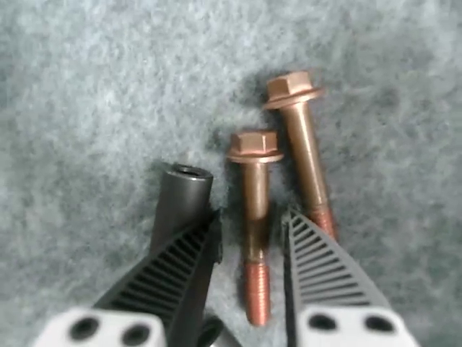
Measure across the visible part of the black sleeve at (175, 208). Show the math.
Actual size ≈ 1.8 cm
Edges: (157, 206), (207, 213)
Size in pixels = √((207 − 157)² + (213 − 206)²) = 50 px
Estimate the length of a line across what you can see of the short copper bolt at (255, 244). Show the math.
Actual size ≈ 7.4 cm
Edges: (255, 131), (255, 325)
Size in pixels = 325 − 131 = 194 px
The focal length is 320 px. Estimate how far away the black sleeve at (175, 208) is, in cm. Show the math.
Distance = focal length × actual size / size in pixels = 320 × 1.8 / 50 = 11.5 cm
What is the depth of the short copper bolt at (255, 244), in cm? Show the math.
Distance = focal length × actual size / size in pixels = 320 × 7.4 / 194 = 12.2 cm
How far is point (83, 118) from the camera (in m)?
0.12
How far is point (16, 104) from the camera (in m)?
0.12
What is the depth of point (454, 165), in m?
0.12
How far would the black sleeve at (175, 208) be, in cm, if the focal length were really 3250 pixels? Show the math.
Distance = focal length × actual size / size in pixels = 3250 × 1.8 / 50 = 117.0 cm
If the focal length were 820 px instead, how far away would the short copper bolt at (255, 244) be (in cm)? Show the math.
Distance = focal length × actual size / size in pixels = 820 × 7.4 / 194 = 31.3 cm
